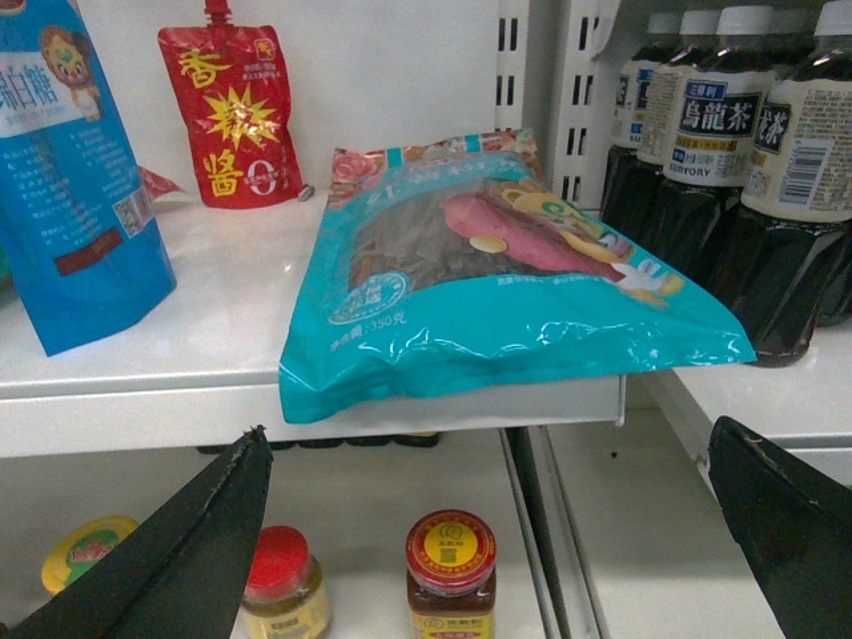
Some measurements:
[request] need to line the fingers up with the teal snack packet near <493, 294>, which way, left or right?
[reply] Right.
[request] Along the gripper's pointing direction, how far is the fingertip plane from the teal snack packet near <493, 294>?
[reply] About 5.7in.
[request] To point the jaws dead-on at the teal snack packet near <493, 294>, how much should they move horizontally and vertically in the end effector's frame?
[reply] 0.7in to the right, then 1.5in down.
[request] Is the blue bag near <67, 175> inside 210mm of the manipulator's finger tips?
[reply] No.
